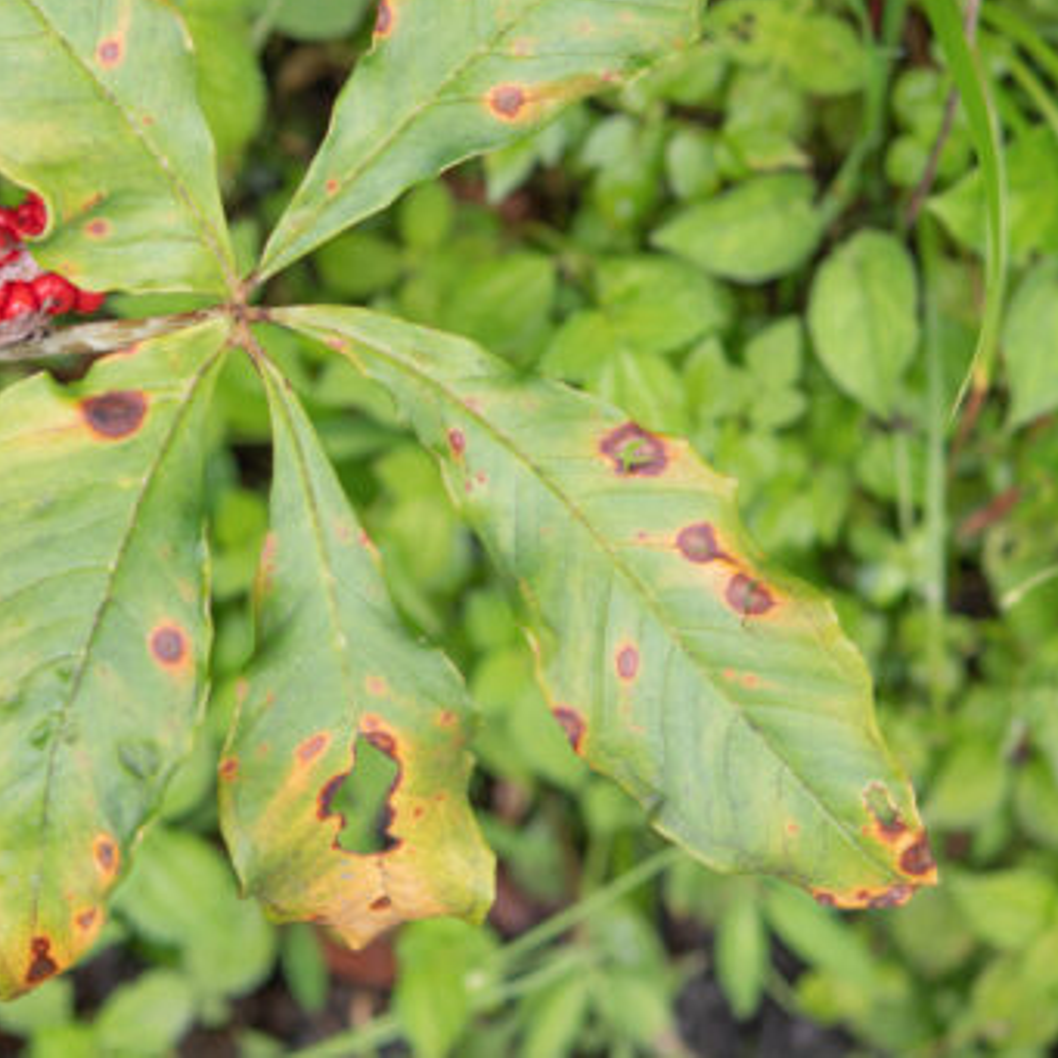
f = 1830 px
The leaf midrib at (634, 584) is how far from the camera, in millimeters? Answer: 345 millimeters
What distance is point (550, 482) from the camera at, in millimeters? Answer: 346 millimeters
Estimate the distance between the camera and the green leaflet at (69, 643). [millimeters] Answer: 335 millimeters
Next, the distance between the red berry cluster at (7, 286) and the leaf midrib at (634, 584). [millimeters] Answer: 131 millimeters
